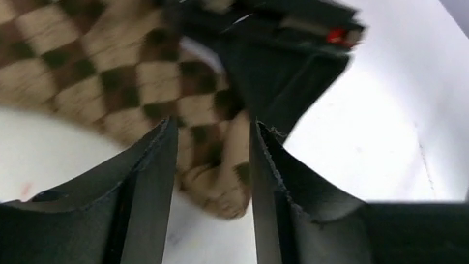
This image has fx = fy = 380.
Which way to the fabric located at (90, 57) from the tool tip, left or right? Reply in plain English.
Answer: Left, judging by the image.
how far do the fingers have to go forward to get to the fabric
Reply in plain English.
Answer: 69mm in the pointing direction.
